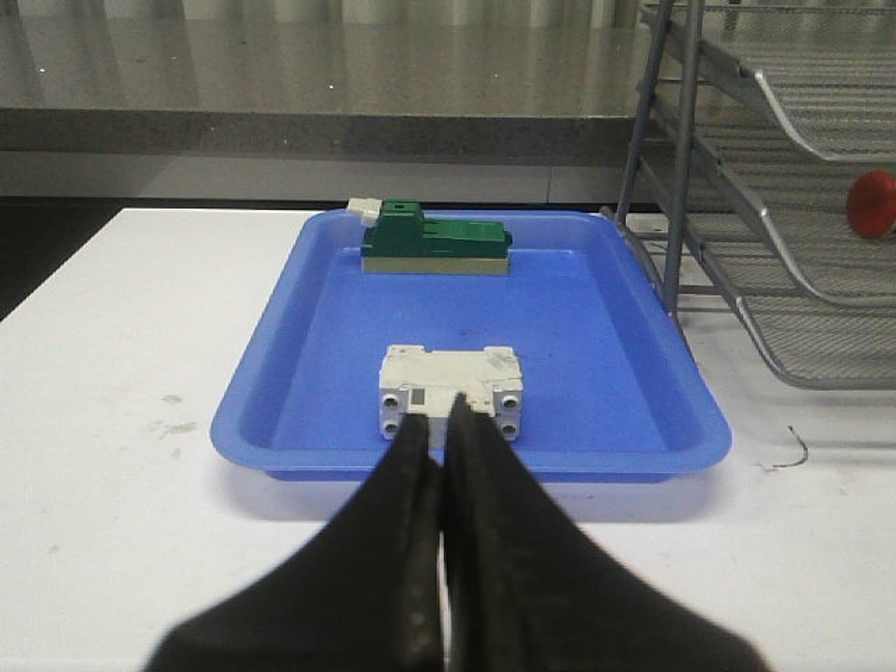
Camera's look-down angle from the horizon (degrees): 32
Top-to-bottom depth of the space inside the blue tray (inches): 1.1
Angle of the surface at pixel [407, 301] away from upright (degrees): 89
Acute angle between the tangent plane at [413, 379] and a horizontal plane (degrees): 1
